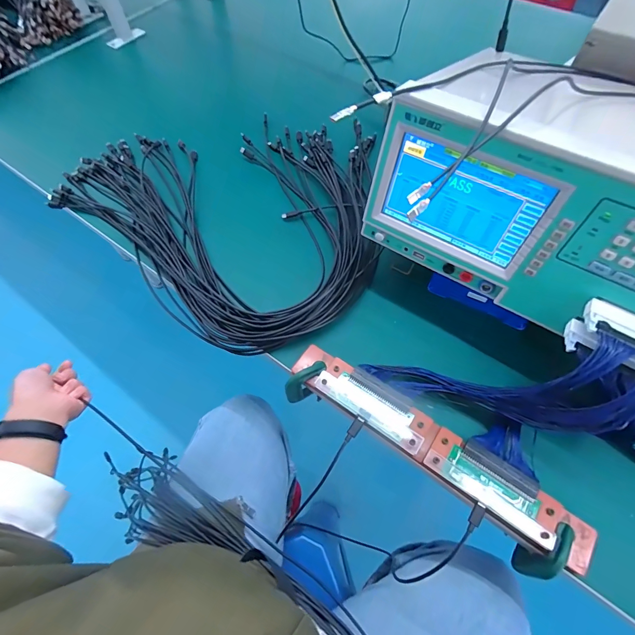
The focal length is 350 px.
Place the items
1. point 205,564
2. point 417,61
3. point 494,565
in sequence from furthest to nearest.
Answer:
point 417,61 → point 494,565 → point 205,564

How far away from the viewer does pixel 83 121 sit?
1005 mm

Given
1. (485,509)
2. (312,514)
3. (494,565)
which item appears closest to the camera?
(485,509)

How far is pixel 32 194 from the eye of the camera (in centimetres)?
117.1

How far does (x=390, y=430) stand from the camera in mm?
406

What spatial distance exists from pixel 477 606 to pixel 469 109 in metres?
0.56

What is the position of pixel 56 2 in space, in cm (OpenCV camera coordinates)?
(-63.4, -76.4, 85.3)

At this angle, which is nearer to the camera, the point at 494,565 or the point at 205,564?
the point at 205,564

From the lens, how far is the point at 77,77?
0.91 m

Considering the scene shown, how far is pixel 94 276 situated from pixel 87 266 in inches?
2.19

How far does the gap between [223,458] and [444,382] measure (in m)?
0.34

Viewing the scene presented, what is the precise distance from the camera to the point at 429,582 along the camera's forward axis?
453 mm

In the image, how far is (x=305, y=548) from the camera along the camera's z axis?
1.978ft

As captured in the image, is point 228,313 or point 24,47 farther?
point 24,47

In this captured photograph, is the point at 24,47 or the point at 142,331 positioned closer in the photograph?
the point at 24,47

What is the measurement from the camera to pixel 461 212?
0.37 m

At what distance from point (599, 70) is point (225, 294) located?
2.233ft

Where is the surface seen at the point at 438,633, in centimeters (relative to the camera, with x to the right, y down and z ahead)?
(14.5, 37.7, 42.0)

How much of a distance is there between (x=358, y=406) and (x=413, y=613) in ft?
0.88

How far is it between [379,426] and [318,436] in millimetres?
721

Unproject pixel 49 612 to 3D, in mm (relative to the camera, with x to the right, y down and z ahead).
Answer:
(-140, 154, 183)

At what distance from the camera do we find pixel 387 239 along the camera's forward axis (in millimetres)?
446

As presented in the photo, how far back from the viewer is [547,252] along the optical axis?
343 mm
